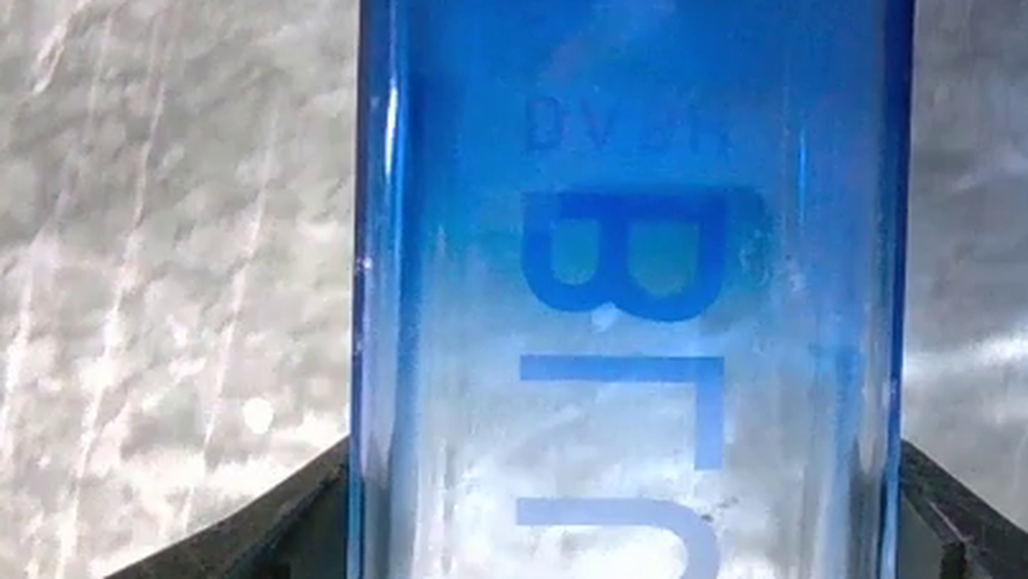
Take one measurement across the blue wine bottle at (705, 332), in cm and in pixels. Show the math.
Physical span ≈ 5.7 cm
Opposite edges: (356, 325), (897, 337)
Apparent span = √((897 - 356)² + (337 - 325)²) = 541 px
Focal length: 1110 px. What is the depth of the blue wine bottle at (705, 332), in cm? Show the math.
Depth = focal length × physical span / apparent span = 1110 × 5.7 / 541 = 11.7 cm
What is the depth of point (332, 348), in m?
0.25
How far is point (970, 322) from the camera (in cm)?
20.0
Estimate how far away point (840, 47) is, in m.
0.12
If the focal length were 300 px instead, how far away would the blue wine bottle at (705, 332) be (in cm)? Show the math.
Depth = focal length × physical span / apparent span = 300 × 5.7 / 541 = 3.2 cm
